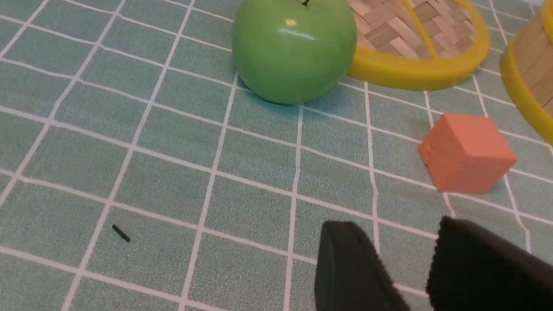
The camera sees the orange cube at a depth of 29.2cm.
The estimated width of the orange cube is 4.8cm.
